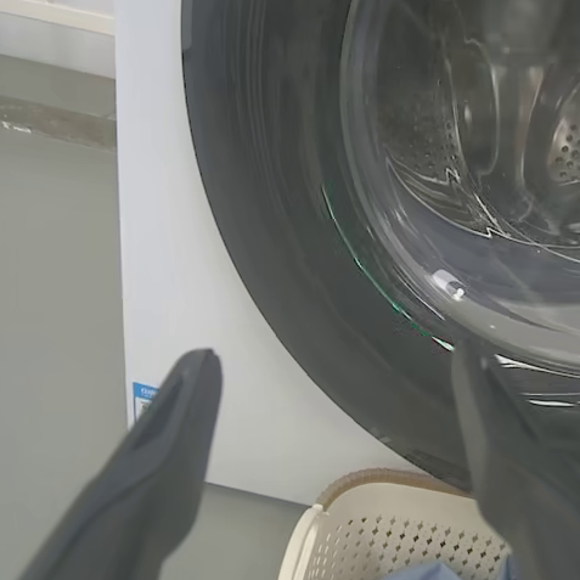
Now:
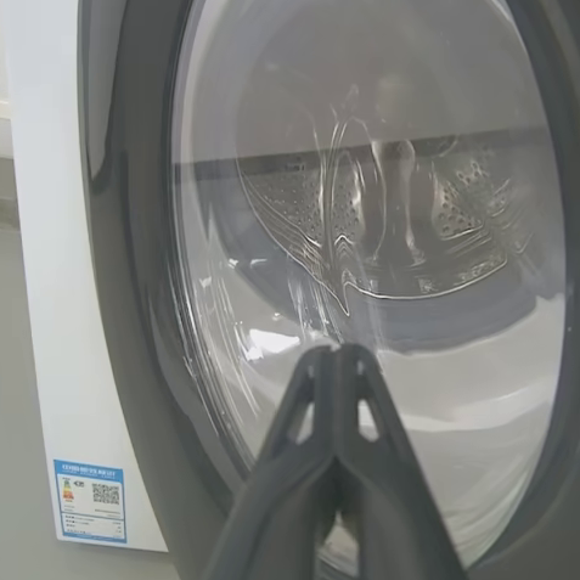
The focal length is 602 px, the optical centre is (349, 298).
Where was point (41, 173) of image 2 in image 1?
[145, 67]
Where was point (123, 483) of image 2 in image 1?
hidden
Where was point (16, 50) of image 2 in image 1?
out of view
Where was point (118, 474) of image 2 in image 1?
hidden
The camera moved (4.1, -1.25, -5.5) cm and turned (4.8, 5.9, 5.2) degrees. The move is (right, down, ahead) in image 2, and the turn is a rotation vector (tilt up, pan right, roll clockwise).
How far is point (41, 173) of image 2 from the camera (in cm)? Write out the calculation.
In image 1: (145, 67)
Lens distortion: small
With the camera's turn undone = (145, 67) rotated by (-4.8, -5.9, -5.2) degrees = (61, 137)
Parallax in y = 137 - 173 = -36 px
Pixels from centre = 137 - 298 = -161 px
Depth = (focal length · move down - pixels from centre · move ahead) / parallax = (602 · (-1.25) - (-161) · (-5.5)) / (-36) = (-752.5 - 885.5) / (-36) = -1638 / (-36) = 45.5 cm
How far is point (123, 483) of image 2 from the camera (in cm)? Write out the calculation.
In image 1: hidden, so can't triangulate
Estimated depth ≈ 58.5 cm
